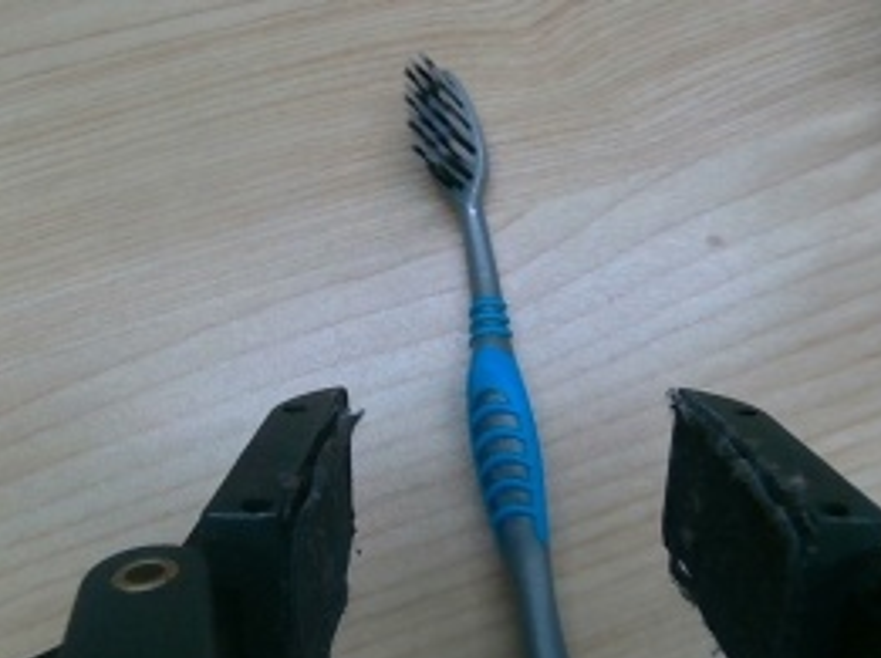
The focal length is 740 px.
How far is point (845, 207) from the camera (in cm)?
15.7
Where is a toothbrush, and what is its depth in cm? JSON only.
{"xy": [450, 143], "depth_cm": 16.0}
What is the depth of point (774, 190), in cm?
16.0
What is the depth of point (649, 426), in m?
0.146
